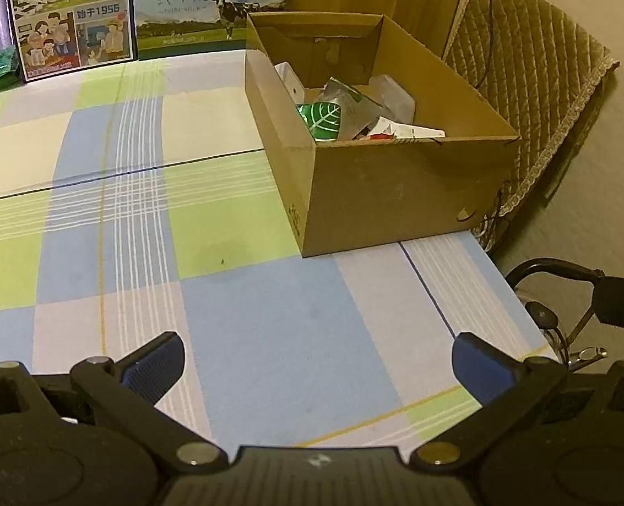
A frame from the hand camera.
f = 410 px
Which is the far one, the open cardboard box at (394, 193) or the green leaf-print packet at (323, 119)? -> the green leaf-print packet
what depth is pixel (173, 194) at
Use centimeters. -> 43.2 cm
The checked tablecloth at (102, 226) and pixel (72, 49): which one is nearer to the camera? -> the checked tablecloth at (102, 226)
How far is pixel (267, 428) from me, looking through this camera, in centimeters? -> 28.3 cm
